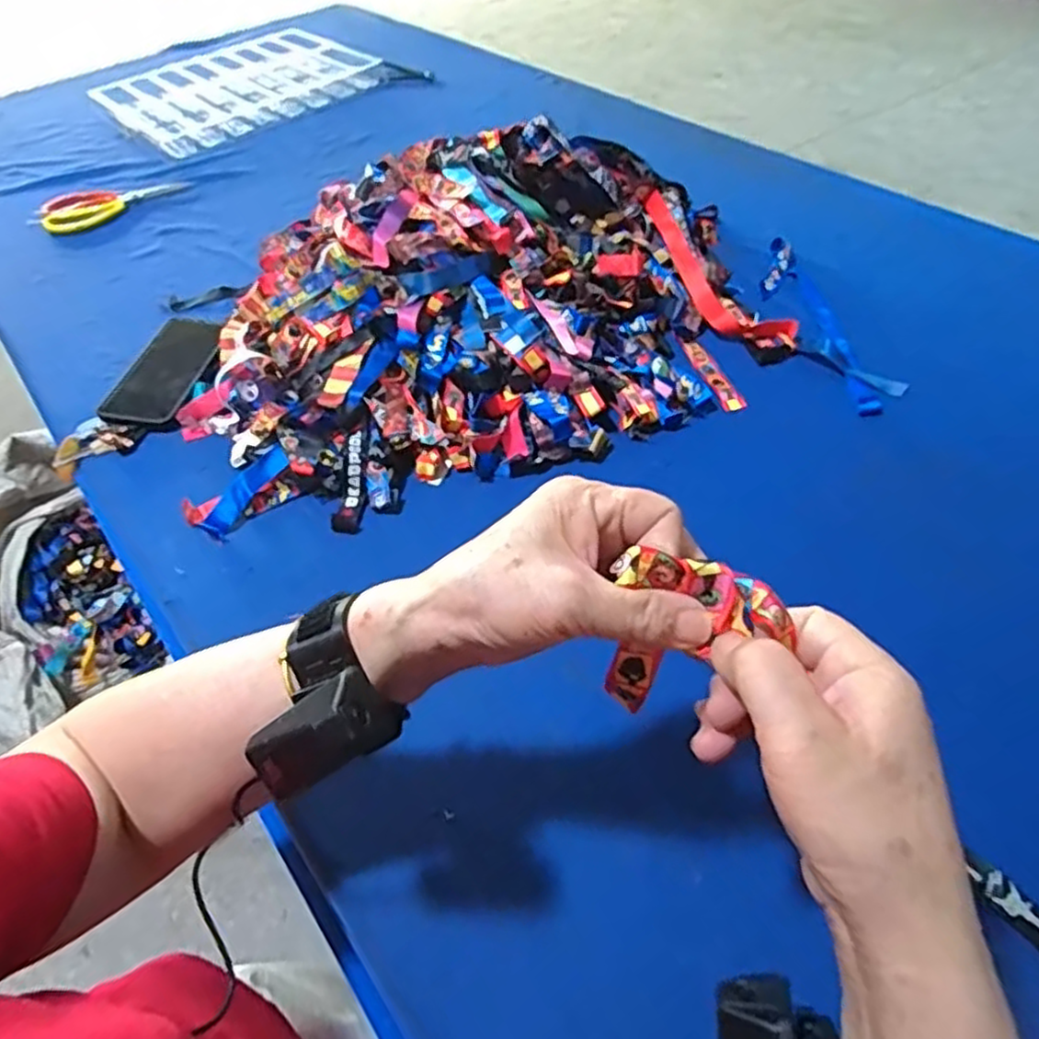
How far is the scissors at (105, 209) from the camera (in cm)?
104.1
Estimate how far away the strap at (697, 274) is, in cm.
78.1
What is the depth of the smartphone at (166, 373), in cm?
74.5
